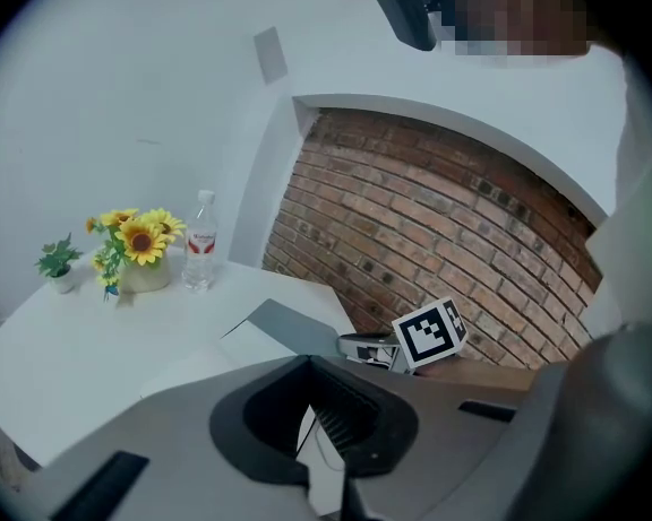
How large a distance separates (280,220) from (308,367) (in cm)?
78.5

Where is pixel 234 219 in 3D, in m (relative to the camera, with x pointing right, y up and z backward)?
(-0.390, 0.181, -0.671)

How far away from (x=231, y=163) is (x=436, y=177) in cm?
80.0

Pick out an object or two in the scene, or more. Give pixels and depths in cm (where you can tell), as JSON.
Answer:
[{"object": "water bottle", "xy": [199, 241]}, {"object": "raised cover", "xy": [292, 327], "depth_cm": 38.5}, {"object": "small plant", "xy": [57, 262]}]

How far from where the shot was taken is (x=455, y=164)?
44.5cm

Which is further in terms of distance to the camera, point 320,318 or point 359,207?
point 359,207

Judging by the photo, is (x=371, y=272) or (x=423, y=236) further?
(x=371, y=272)

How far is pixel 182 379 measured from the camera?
166mm

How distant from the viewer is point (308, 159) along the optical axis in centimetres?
71.0

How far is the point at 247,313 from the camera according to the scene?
35.5 cm

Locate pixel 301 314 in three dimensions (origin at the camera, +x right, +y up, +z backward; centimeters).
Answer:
(-6.5, -14.7, -44.2)

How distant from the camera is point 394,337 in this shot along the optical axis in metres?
0.236

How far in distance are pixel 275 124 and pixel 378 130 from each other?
404mm

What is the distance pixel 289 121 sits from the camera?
0.613 metres

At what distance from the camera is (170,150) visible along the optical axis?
42.1cm

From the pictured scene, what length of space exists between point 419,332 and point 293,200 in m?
0.730

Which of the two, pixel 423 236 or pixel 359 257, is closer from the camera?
pixel 423 236

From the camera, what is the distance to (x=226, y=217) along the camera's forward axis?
696mm
